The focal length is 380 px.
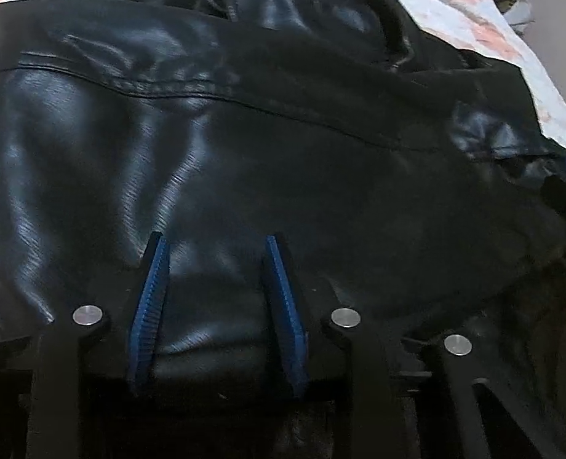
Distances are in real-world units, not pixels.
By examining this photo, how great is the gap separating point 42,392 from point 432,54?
0.358 metres

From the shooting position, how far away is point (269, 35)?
17.3 cm

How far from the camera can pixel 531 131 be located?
263mm

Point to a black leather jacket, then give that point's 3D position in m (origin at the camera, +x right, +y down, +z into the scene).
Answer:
(215, 131), at (-0.025, -0.037, 0.137)

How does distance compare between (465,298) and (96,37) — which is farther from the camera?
(465,298)

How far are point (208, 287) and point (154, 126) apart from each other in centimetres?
6.1

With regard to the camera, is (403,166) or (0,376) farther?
(403,166)

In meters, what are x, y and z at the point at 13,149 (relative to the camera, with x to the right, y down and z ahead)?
(-0.089, -0.024, 0.101)

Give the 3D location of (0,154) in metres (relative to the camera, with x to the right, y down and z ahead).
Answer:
(-0.094, -0.022, 0.100)

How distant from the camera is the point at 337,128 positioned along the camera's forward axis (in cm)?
17.2

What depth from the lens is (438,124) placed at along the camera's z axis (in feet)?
0.741

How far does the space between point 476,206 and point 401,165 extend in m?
0.061

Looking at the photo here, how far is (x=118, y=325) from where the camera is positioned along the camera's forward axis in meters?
0.075

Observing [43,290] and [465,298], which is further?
[465,298]

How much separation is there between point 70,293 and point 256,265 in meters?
0.060

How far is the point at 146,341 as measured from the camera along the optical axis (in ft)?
0.266

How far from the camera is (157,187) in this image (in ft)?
0.397

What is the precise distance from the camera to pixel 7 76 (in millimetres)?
109
